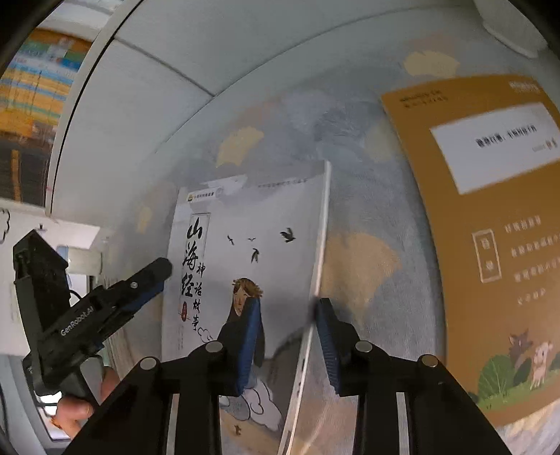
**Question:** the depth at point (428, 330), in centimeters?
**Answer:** 8.6 cm, roughly.

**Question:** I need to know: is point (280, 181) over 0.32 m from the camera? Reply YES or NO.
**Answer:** NO.

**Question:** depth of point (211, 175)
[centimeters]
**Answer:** Point (211, 175) sits about 20.5 cm away.

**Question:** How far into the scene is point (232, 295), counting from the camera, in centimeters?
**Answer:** Roughly 15.6 cm.

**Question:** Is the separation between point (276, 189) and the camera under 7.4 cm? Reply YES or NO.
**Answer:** NO.

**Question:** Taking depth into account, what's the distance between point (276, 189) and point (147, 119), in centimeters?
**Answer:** ~24.6 cm

